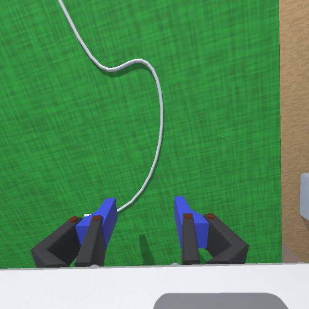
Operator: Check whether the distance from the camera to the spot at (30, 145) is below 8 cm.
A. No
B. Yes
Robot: A
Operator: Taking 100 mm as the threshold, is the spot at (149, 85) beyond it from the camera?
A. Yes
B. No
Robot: A
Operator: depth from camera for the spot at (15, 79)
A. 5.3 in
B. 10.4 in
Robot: A
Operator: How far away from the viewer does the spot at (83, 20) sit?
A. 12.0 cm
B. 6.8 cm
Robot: A
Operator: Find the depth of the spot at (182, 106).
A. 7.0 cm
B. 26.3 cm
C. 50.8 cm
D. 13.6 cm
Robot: D
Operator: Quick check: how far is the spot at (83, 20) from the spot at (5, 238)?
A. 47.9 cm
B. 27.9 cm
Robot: B
